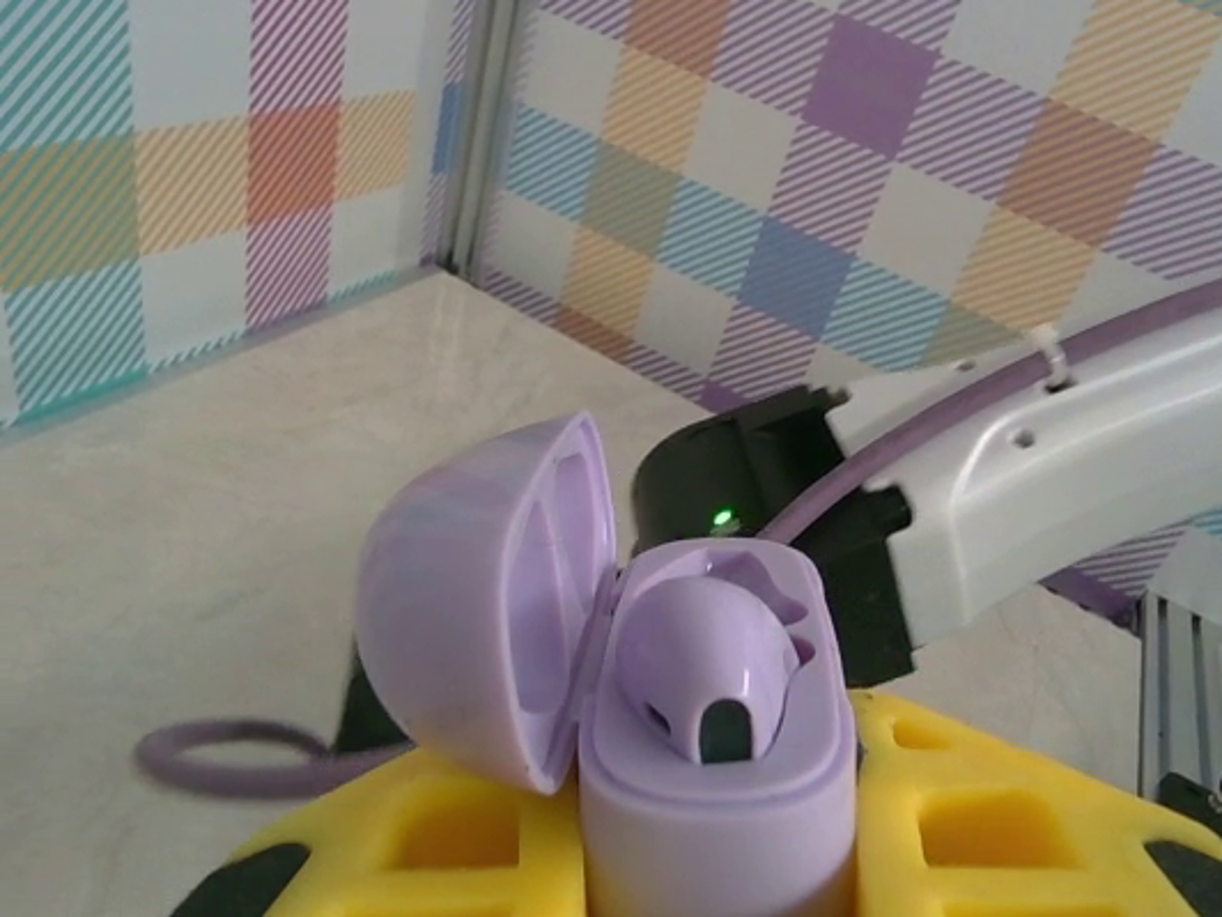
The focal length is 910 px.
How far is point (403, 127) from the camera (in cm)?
79.4
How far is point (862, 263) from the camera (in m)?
0.785
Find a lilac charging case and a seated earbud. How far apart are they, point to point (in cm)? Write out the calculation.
Lilac charging case: at (492, 591), depth ≈ 5.7 cm
Seated earbud: at (708, 656), depth ≈ 6.0 cm
Gap in the image plane ≈ 1.5 cm
Depth gap = 6.0 - 5.7 = 0.3 cm
Straight-line distance = √(gap in the image plane² + depth gap²) = √(1.5² + 0.3²) = 1.5 cm
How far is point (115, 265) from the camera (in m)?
0.593
